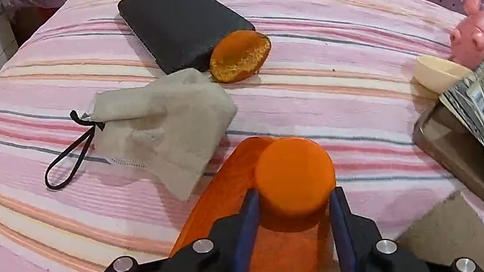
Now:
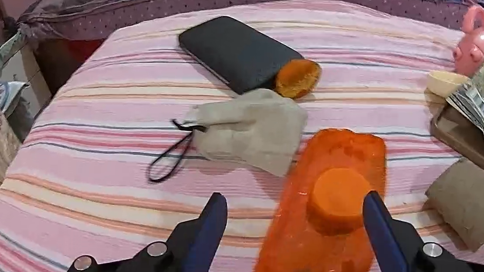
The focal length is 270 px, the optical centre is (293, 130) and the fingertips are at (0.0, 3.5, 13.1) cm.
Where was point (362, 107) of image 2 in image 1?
[323, 98]
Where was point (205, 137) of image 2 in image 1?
[103, 136]
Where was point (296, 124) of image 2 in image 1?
[216, 122]
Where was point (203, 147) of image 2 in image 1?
[102, 149]
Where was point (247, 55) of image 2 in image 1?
[185, 25]
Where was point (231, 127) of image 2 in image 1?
[132, 124]
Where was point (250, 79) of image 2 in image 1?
[181, 55]
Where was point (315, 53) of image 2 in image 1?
[272, 24]
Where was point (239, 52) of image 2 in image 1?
[177, 21]
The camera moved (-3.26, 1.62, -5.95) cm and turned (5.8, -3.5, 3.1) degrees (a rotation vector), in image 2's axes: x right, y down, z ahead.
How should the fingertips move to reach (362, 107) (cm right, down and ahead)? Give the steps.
Match in image 1: (323, 98)
Lens distortion: too large to triangulate
Depth by eye ≈ 23.9 cm
Right of the camera ≈ 6.3 cm
Down from the camera ≈ -2.1 cm
Offset = (right, down, depth) - fingertips = (6.3, -2.1, 23.9) - (0.0, 3.5, 13.1) = (6.3, -5.6, 10.8) cm
Between the fingers? no
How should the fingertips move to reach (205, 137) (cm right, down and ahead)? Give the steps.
Match in image 1: (103, 136)
Lens distortion: too large to triangulate
Depth by eye ≈ 18.2 cm
Right of the camera ≈ -6.1 cm
Down from the camera ≈ 0.5 cm
Offset = (right, down, depth) - fingertips = (-6.1, 0.5, 18.2) - (0.0, 3.5, 13.1) = (-6.1, -3.0, 5.1) cm
Between the fingers? no
